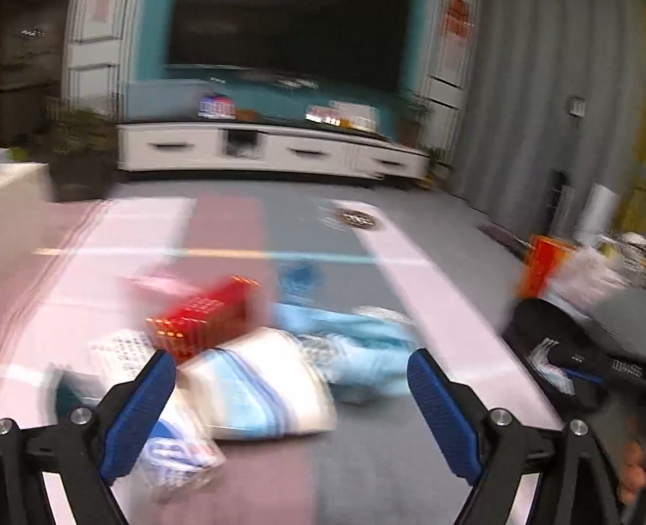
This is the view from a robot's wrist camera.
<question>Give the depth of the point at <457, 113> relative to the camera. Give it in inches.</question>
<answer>The camera is 94 inches from the point at <457, 113>.</answer>
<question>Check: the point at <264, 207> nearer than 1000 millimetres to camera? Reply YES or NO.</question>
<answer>YES</answer>
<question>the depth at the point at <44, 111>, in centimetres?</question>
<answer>That's 190 centimetres.</answer>
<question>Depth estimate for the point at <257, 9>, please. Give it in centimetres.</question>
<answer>Around 147 centimetres.</answer>
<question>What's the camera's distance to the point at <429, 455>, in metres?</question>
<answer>Close to 0.20 metres.</answer>
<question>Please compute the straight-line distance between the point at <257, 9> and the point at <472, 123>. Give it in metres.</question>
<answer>I get 1.96 metres.</answer>
